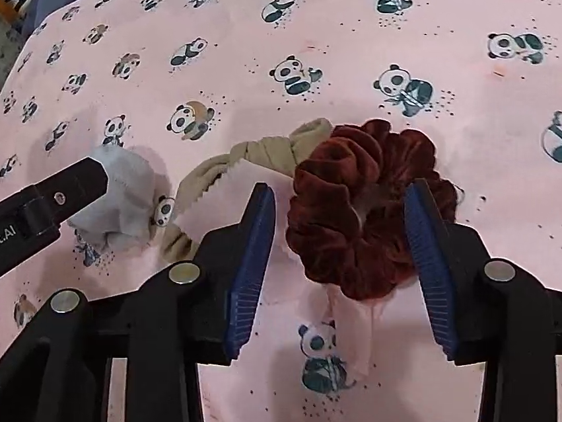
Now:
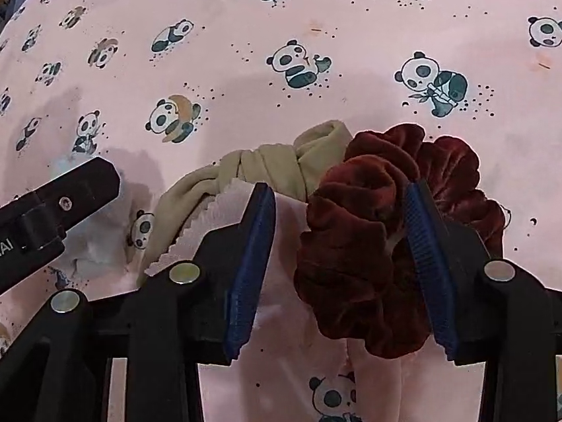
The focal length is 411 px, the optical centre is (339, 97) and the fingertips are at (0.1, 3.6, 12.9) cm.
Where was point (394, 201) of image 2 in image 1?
[355, 170]
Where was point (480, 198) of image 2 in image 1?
[435, 177]
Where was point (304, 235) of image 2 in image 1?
[291, 199]
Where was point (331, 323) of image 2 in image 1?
[311, 265]
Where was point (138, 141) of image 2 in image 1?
[160, 139]
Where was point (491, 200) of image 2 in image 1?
[445, 180]
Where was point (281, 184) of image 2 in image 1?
[278, 165]
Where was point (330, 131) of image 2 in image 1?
[317, 126]
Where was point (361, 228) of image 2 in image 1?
[329, 190]
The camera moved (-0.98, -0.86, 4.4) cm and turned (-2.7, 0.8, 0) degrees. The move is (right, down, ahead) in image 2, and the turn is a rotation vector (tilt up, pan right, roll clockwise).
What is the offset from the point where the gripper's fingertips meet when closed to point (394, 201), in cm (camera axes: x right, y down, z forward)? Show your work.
Match in image 1: (355, 170)
Lens distortion: small
Corrected for the turn = (355, 170) rotated by (2.7, -0.8, 0) degrees = (349, 150)
Parallax in y = 150 - 201 = -51 px
Pixels from centre = 150 - 97 = 53 px
Depth = (focal length * move down - pixels from centre * move ahead) / parallax = (411 * (-0.86) - 53 * 4.4) / (-51) = (-353.46 - 233.2) / (-51) = -586.66 / (-51) = 11.5 cm
Right of the camera = (x - centre x) * depth / focal length = (394 - 339) * 11.5 / 411 = 1.5 cm
Down from the camera = (y - centre y) * depth / focal length = (201 - 97) * 11.5 / 411 = 2.9 cm
From the fingertips = (right, down, depth) - fingertips = (1.5, 2.9, 11.5) - (0.1, 3.6, 12.9) = (1.4, -0.7, -1.4) cm
Is that point where the fingertips would close? maybe
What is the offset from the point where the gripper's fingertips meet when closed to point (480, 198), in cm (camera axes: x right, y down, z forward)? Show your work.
Match in image 1: (435, 177)
Lens distortion: too large to triangulate
Depth by eye ≈ 13.7 cm
Right of the camera ≈ 5.0 cm
Down from the camera ≈ 3.6 cm
From the fingertips = (right, down, depth) - fingertips = (5.0, 3.6, 13.7) - (0.1, 3.6, 12.9) = (4.9, 0.0, 0.8) cm
Is that point where the fingertips would close? maybe
